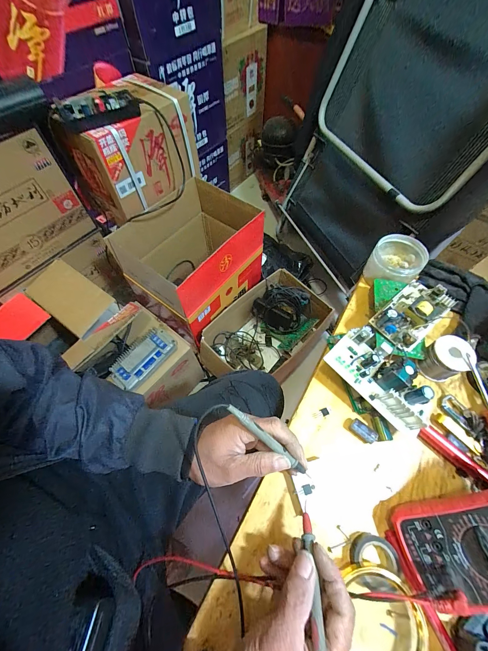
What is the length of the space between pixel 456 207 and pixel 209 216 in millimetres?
708

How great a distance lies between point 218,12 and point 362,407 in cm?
128.1

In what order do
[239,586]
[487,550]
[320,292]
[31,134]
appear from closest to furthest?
[487,550] < [239,586] < [31,134] < [320,292]

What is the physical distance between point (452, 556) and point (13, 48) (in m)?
1.132

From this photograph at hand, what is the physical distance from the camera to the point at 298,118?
99.9 cm

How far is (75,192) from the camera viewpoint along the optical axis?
761 millimetres

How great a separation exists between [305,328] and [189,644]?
2.552 feet

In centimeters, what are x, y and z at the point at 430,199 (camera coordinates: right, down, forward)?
(42.1, -28.3, 59.5)

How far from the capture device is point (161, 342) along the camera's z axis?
676 millimetres

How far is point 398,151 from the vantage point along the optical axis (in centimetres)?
80.0

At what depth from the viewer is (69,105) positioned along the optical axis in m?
0.585

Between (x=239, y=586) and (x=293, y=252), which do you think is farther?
(x=293, y=252)

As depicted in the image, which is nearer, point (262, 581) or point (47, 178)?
point (262, 581)

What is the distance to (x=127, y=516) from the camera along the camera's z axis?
1.266 ft

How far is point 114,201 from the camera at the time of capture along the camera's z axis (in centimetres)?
76.3

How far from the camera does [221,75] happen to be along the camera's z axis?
0.975 m

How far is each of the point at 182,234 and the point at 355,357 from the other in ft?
2.720

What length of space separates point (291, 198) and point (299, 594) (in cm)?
105.8

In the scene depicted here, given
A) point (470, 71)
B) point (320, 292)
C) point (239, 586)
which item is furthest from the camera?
point (320, 292)

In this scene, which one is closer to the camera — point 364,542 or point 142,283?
point 364,542

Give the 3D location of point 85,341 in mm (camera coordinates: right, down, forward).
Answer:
(-423, 41, 703)

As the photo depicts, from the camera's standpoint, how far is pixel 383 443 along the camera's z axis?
0.355 meters

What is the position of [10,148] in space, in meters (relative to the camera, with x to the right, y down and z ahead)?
(-0.521, -0.396, 0.591)
